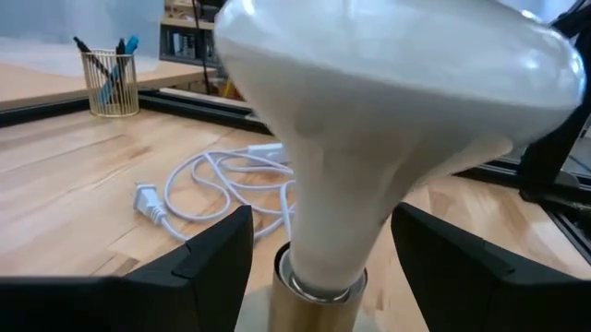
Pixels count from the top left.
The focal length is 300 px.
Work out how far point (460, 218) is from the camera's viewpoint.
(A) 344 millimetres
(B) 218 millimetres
A
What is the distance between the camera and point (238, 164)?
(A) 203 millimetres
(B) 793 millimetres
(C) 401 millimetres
C
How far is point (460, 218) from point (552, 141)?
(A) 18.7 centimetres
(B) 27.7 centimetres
A
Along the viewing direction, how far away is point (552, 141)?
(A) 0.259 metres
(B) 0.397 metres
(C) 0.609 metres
B
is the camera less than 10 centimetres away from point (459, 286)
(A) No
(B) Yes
B
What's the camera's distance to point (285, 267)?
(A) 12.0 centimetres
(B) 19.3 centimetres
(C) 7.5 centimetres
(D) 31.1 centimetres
A
